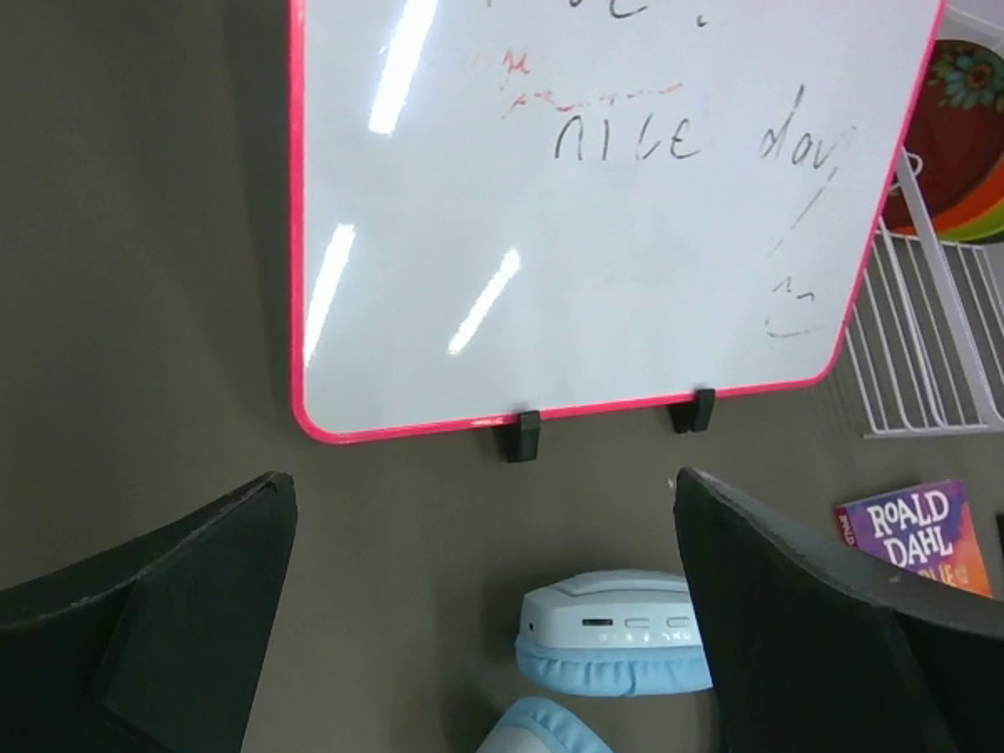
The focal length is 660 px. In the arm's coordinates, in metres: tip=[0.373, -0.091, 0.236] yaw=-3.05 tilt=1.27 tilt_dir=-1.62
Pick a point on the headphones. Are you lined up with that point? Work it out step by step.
Headphones: pixel (608, 633)
Going straight down, the gripper lands at: (308, 578)
Offset right in the picture ≈ 0.127 m
Offset up in the picture ≈ -0.027 m
Picture right, in the arm's axes = (cos(yaw), sin(yaw)) = (cos(-3.05), sin(-3.05)) = (-0.996, -0.091)
Picture up, in the arm's axes = (-sin(yaw), cos(yaw)) = (0.091, -0.996)
Move = offset right × picture right + offset up × picture up = 0.127 × (-0.996, -0.091) + (-0.027) × (0.091, -0.996) = (-0.129, 0.015) m
New position = tip + move = (0.373, -0.091) + (-0.129, 0.015) = (0.244, -0.076) m
Distance to move = √((-0.129)² + 0.015²) = 0.130 m
Lined up (within 0.02 m)? 0.130 ≥ 0.02, so no
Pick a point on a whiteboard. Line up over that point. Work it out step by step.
Whiteboard: pixel (572, 207)
Going straight down, the gripper lands at: (308, 578)
Offset right in the picture ≈ 0.100 m
Offset up in the picture ≈ 0.185 m
Picture right, in the arm's axes = (cos(yaw), sin(yaw)) = (cos(-3.05), sin(-3.05)) = (-0.996, -0.091)
Picture up, in the arm's axes = (-sin(yaw), cos(yaw)) = (0.091, -0.996)
Move = offset right × picture right + offset up × picture up = 0.100 × (-0.996, -0.091) + 0.185 × (0.091, -0.996) = (-0.083, -0.193) m
New position = tip + move = (0.373, -0.091) + (-0.083, -0.193) = (0.290, -0.284) m
Distance to move = √((-0.083)² + (-0.193)²) = 0.210 m
Lined up before the move (within 0.02 m)? 0.210 ≥ 0.02, so no
